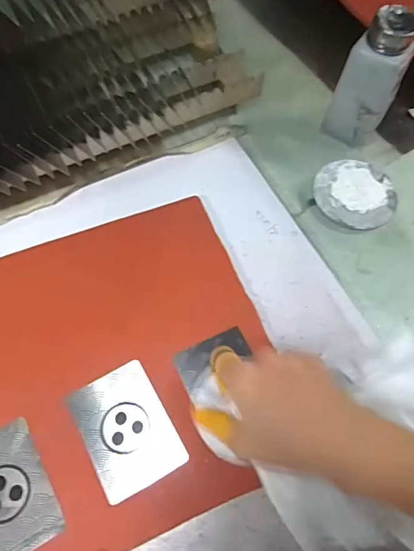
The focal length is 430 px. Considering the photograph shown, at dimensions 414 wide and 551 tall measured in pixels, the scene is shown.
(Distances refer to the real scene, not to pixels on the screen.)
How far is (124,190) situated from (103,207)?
0.03 m

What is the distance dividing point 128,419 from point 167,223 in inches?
7.51

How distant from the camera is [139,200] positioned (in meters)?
0.43

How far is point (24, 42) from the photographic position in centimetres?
40.1

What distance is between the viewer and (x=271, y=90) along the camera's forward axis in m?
0.52

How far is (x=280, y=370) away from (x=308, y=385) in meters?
0.02

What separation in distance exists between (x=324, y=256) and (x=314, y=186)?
8.3cm

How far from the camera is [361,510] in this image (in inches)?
11.62

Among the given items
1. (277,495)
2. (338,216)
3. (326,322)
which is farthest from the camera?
(338,216)

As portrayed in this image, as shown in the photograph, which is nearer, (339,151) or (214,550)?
(214,550)

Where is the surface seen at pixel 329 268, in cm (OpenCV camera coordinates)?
(11.7, -0.6, 41.1)

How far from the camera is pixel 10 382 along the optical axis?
35.3cm

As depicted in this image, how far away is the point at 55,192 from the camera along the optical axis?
0.44 meters

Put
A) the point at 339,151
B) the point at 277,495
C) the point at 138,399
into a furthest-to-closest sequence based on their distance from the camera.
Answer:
the point at 339,151
the point at 138,399
the point at 277,495

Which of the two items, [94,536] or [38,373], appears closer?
[94,536]

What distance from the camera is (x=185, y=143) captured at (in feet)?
1.56

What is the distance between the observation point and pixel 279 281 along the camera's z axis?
1.318 ft

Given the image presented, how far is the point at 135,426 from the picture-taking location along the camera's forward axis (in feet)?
1.09

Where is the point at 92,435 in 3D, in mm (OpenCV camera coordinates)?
(-88, 124, 330)

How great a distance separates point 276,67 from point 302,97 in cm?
6.2

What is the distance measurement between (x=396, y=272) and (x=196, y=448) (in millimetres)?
255

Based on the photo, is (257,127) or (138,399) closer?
(138,399)

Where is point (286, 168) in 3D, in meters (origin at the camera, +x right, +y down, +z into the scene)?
(0.087, -0.116, 0.465)
